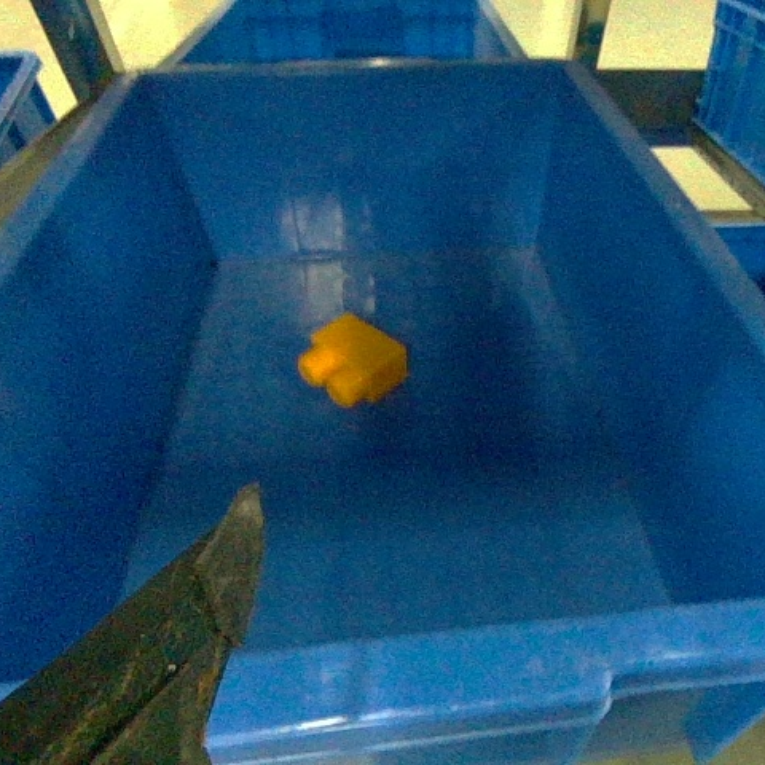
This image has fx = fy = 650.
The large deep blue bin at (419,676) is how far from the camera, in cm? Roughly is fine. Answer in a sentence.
In camera coordinates, the large deep blue bin at (419,676) has a depth of 16 centimeters.
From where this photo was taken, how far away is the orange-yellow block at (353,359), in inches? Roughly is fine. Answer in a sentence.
In camera coordinates, the orange-yellow block at (353,359) has a depth of 18 inches.
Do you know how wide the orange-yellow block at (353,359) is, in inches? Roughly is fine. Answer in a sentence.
To fit around the orange-yellow block at (353,359), the fingers should spread 3 inches.
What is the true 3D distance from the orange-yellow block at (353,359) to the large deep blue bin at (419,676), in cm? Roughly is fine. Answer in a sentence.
From the orange-yellow block at (353,359) to the large deep blue bin at (419,676) it is 32 centimeters.
